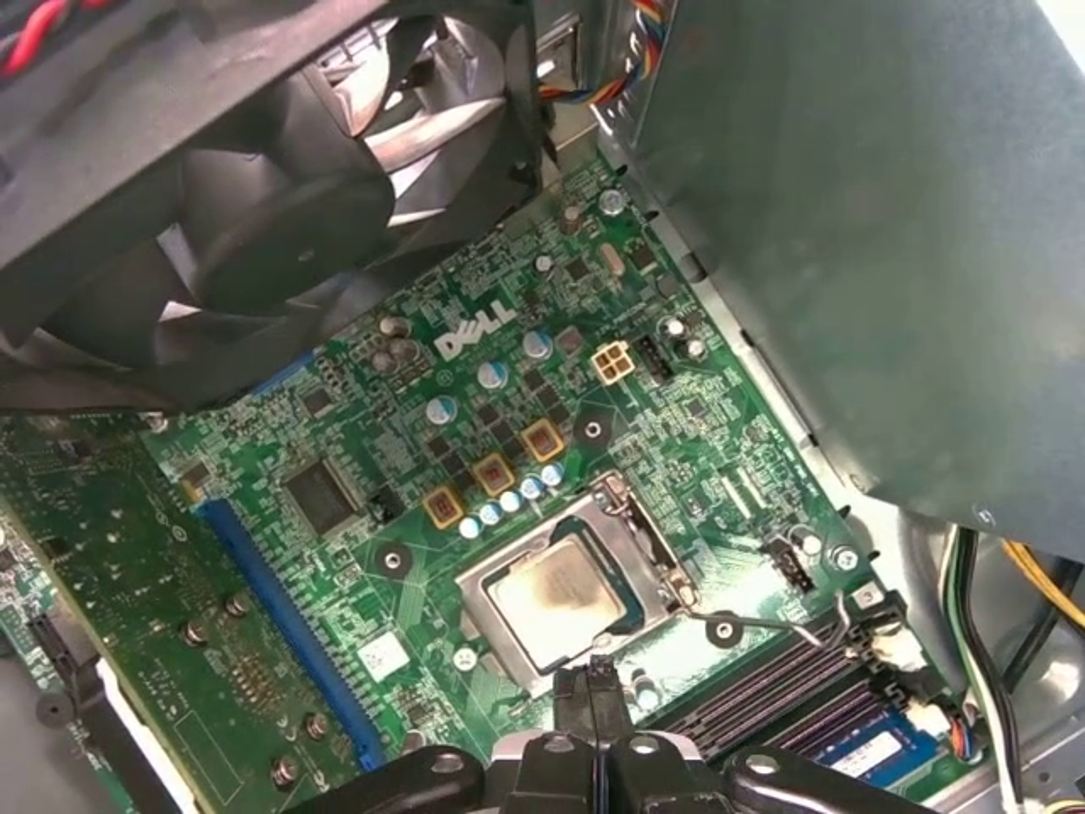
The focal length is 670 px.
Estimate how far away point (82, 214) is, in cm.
6.8
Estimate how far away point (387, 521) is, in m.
0.205
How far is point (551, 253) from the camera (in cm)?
20.9
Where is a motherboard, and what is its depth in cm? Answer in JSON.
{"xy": [333, 572], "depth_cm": 21.2}
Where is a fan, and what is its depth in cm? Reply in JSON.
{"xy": [351, 173], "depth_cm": 10.2}
